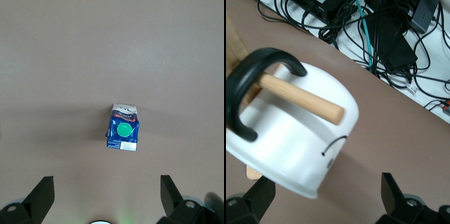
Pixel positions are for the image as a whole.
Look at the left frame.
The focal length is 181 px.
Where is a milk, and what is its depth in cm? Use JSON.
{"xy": [123, 133], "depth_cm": 41.4}
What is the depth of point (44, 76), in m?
0.592
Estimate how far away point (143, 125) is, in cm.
62.5
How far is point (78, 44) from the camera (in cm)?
57.4
